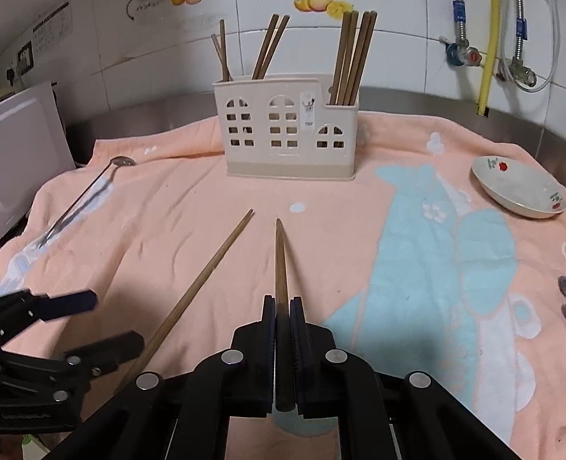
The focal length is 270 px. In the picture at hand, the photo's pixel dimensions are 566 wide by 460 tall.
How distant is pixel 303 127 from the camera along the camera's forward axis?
33.3cm

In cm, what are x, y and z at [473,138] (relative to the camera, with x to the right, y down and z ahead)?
(34.6, -16.8, 38.5)

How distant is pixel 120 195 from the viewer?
0.38 m

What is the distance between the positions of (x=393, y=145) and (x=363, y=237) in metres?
0.25

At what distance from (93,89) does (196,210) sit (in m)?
0.47

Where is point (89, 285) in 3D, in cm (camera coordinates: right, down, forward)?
(-20.3, 5.7, 22.9)

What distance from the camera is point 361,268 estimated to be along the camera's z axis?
0.784 feet

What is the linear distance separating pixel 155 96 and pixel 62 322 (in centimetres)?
46.0

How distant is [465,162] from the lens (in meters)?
0.40

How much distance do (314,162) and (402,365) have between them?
0.915ft

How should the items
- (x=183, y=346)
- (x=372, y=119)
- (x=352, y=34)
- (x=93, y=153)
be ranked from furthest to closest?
(x=93, y=153) → (x=372, y=119) → (x=352, y=34) → (x=183, y=346)

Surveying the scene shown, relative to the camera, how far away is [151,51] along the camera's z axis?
40.6 centimetres

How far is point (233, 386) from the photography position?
64 millimetres

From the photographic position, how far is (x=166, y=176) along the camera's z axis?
41.3 centimetres

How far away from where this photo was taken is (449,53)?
1.104ft

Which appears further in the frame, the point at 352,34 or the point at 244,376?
the point at 352,34

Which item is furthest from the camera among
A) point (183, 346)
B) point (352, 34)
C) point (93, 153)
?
point (93, 153)

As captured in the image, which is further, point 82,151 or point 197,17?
point 82,151

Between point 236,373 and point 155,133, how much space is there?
0.54 meters

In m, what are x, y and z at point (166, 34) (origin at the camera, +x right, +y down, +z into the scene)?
(-0.219, -0.374, 0.383)

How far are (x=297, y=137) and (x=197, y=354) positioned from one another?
0.28 m

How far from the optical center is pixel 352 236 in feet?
0.91
